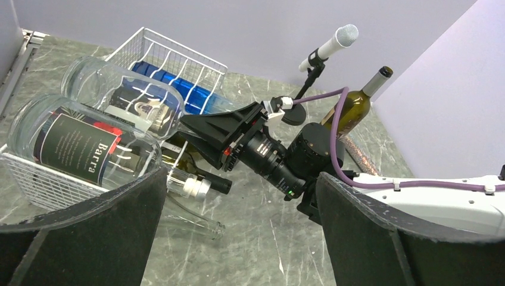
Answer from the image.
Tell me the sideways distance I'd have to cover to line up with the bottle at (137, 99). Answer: 166 millimeters to the left or so.
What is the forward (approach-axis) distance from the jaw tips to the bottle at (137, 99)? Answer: About 210 millimeters, forward only.
